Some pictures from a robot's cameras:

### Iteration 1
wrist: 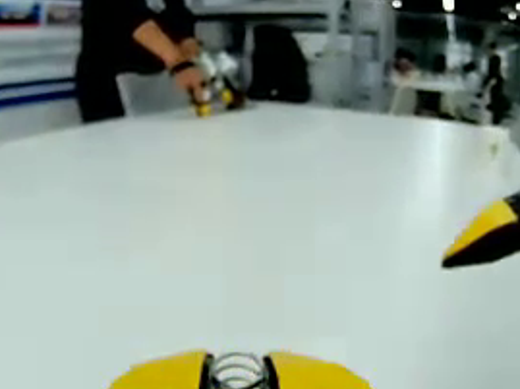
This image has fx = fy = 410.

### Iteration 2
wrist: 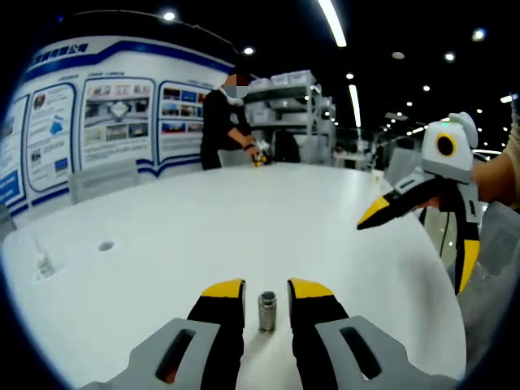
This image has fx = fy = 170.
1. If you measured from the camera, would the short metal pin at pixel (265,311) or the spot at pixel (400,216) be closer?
the short metal pin at pixel (265,311)
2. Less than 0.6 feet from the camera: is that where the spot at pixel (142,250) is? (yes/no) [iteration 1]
no
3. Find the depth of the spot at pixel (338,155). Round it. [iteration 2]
16 feet
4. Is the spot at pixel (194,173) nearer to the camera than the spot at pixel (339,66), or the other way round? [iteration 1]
the spot at pixel (194,173)
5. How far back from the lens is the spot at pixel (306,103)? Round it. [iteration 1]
8 feet
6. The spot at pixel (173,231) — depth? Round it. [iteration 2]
1 foot
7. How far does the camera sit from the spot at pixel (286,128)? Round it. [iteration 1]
4 feet
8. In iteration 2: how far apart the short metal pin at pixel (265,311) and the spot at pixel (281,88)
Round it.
8 feet
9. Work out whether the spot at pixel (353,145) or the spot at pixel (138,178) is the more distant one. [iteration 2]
the spot at pixel (353,145)
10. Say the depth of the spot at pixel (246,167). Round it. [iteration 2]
4 feet
